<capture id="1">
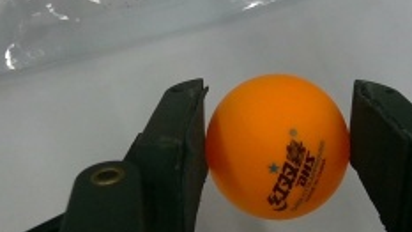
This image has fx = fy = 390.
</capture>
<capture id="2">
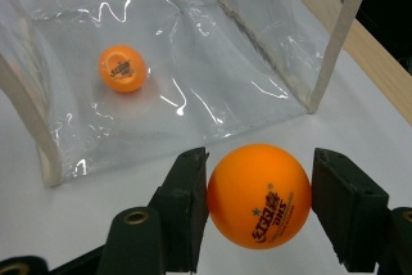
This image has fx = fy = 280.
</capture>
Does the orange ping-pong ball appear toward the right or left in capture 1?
right
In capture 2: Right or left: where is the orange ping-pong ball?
left
